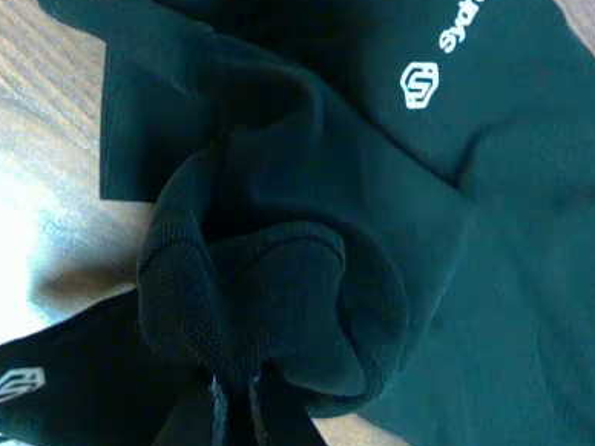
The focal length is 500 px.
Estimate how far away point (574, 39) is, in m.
0.311
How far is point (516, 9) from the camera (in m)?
0.290
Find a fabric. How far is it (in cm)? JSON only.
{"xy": [427, 112], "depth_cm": 27.5}
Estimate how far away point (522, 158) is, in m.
0.298
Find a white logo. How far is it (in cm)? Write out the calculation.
Pixel: (420, 78)
Endpoints: (419, 62), (419, 108)
Size in pixels = 108 - 62 = 46 px
Real size ≈ 2.4 cm
Distance = focal length × real size / size in pixels = 500 × 2.4 / 46 = 26.1 cm
